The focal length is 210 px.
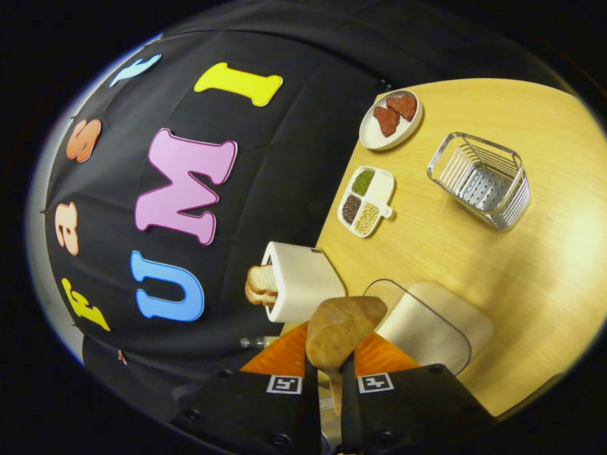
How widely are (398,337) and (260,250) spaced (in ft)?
1.782

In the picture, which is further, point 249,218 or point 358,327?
point 249,218

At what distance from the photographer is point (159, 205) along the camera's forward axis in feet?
1.830

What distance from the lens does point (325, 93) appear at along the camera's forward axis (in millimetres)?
620

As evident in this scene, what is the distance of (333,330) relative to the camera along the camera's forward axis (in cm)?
9.0

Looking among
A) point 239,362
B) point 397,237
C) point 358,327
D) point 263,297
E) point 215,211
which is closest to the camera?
point 358,327

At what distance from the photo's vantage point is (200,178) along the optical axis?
0.584 m

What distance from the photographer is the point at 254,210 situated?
660 millimetres

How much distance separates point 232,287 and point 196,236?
24.8 cm

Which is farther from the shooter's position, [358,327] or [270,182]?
[270,182]

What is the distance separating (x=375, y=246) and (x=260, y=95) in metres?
0.667

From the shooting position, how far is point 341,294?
0.429 metres

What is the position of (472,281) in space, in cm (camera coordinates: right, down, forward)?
(23.2, 8.5, 19.8)

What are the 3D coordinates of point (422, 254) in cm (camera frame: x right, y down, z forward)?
(19.8, 5.2, 29.6)

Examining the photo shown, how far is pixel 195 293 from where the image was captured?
659 millimetres

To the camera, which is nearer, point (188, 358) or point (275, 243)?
point (275, 243)

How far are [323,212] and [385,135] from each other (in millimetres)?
385

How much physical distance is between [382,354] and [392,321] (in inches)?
9.82

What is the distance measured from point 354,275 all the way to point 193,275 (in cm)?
56.4

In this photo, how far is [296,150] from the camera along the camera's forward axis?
651 mm

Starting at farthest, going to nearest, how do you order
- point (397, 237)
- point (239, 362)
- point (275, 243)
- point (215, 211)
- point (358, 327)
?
point (239, 362) → point (215, 211) → point (275, 243) → point (397, 237) → point (358, 327)

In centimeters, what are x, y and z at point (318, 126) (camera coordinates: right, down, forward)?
(4.6, -41.5, 65.1)

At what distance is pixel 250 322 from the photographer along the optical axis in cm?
73.9
